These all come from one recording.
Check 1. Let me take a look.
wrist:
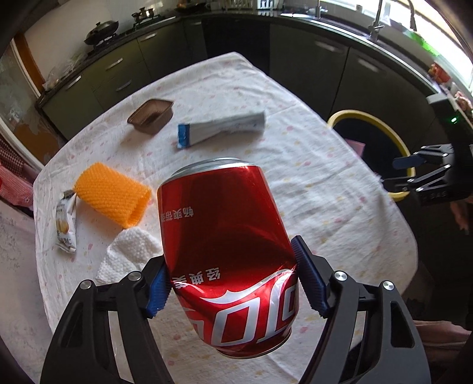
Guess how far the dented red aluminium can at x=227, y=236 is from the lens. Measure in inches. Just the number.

3.4

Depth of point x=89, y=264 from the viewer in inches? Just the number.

6.9

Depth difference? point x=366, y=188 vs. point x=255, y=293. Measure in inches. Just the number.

4.7

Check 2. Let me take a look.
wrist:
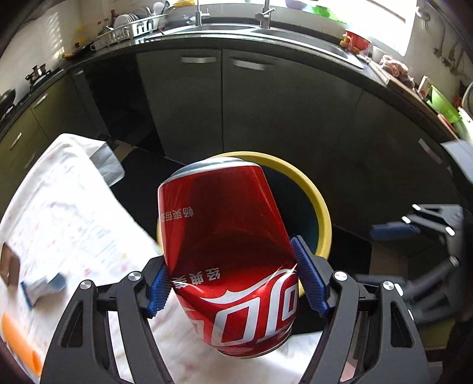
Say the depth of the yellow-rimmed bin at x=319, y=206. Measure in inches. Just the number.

9.4

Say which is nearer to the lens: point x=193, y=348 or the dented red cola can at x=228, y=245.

dented red cola can at x=228, y=245

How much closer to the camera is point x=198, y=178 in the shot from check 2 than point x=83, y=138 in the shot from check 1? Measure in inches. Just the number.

7.2

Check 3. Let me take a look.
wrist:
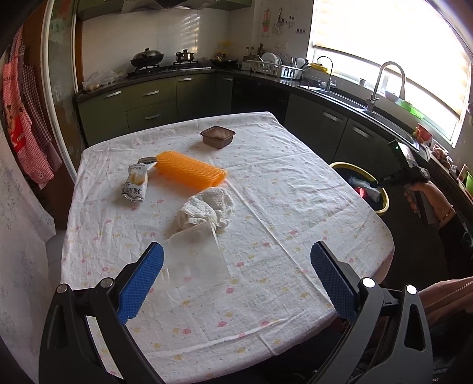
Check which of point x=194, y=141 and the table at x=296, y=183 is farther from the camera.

point x=194, y=141

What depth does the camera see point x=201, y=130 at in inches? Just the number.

19.0

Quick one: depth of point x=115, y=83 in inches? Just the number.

41.3

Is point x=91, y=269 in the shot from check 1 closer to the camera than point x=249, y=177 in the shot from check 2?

Nope

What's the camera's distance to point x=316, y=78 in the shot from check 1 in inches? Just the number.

25.0

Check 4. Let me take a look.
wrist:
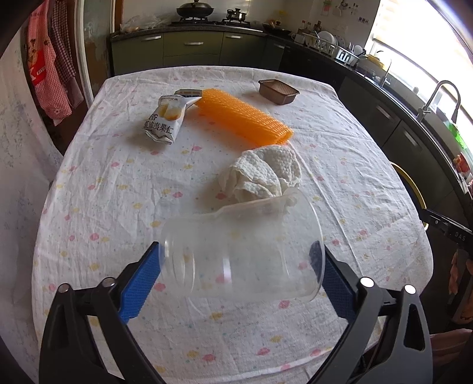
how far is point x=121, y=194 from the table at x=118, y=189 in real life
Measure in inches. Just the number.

0.3

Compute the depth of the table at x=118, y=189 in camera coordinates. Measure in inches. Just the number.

6.2

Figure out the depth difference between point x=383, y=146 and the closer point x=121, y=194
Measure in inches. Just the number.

19.3

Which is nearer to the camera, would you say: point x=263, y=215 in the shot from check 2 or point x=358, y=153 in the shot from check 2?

point x=263, y=215 in the shot from check 2

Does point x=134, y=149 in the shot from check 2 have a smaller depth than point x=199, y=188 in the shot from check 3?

Nope

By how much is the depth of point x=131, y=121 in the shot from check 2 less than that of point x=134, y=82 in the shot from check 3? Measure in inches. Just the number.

7.5

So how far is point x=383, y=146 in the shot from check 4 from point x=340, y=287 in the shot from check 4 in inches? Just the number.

36.7

